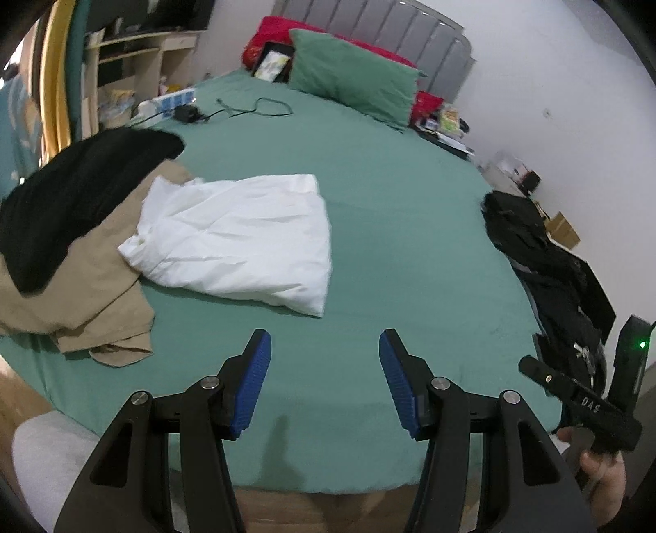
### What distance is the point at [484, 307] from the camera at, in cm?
Its depth is about 43.4 cm.

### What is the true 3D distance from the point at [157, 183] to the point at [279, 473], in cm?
I get 35.9 cm.

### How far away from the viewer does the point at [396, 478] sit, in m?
It's about 0.201 m away.

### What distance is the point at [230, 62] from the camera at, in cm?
Looks like 128.4 cm.

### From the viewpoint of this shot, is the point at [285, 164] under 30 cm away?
no

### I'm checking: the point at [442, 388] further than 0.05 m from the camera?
yes

